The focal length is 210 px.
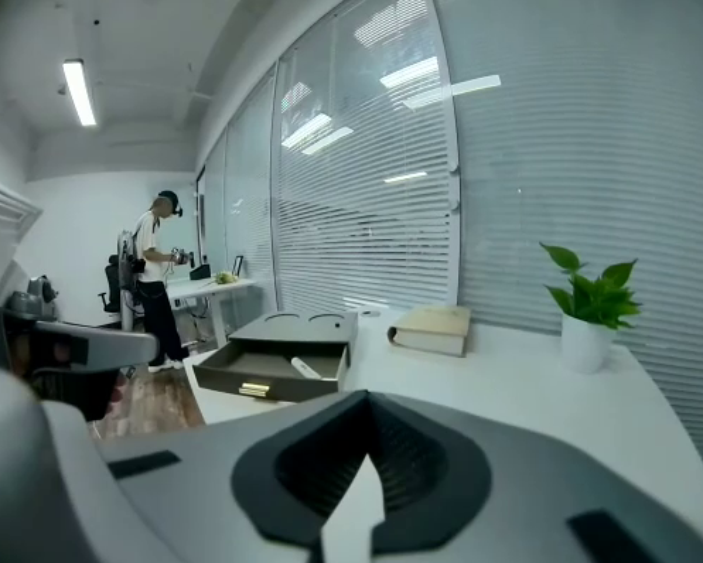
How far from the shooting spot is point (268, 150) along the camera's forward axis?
4.052 ft

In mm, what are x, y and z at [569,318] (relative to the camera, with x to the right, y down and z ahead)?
(372, 62, 256)

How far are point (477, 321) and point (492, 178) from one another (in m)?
0.396

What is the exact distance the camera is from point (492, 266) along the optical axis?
49.6 centimetres

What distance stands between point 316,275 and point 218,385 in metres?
0.777

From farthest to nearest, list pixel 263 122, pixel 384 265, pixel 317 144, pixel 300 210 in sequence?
pixel 263 122 → pixel 300 210 → pixel 317 144 → pixel 384 265

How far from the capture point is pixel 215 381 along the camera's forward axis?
0.283 metres

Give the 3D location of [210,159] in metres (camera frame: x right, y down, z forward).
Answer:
(-1.881, -1.603, 2.369)

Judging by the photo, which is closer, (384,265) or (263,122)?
(384,265)

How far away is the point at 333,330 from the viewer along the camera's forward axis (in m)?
0.414

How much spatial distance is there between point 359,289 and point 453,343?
51.0 cm

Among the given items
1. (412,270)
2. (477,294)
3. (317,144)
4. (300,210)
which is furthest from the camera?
(300,210)

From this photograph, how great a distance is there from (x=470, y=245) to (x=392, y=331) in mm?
333

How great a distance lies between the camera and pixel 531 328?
0.436 m

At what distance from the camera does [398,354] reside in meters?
0.399

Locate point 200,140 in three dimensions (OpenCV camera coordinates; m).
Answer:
(-2.521, -2.300, 2.805)

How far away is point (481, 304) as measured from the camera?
529 mm

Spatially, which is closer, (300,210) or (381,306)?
(381,306)

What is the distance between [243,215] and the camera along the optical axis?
1.598 m

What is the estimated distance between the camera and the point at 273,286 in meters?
1.350

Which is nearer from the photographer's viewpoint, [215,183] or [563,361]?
[563,361]

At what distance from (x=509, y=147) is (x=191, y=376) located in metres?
0.871

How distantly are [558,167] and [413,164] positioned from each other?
0.410m
